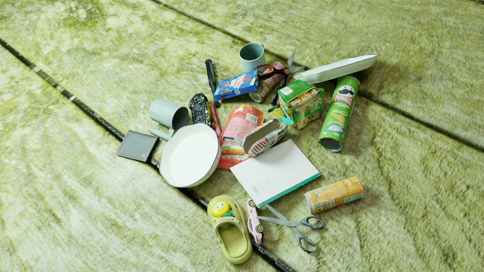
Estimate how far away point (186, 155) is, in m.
1.00
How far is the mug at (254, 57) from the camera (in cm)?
117.4
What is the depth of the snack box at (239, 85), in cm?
113.6
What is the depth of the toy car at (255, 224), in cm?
90.0
